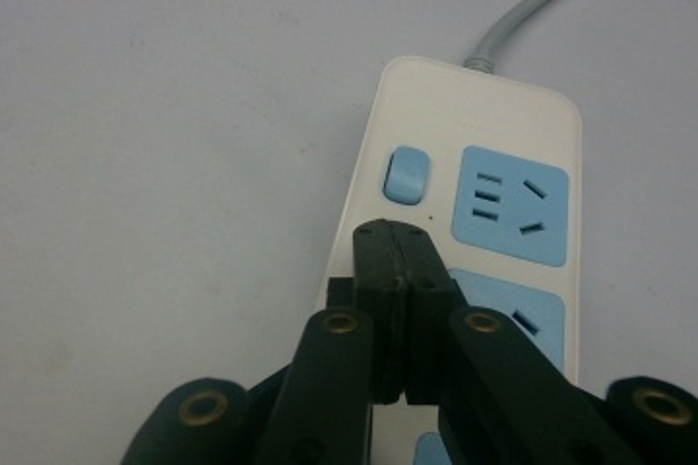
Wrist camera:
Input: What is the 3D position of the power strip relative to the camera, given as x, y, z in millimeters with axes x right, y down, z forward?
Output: (37, -21, 129)
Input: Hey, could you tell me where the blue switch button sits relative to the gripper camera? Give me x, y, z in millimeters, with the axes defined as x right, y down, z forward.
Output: (16, -15, 123)
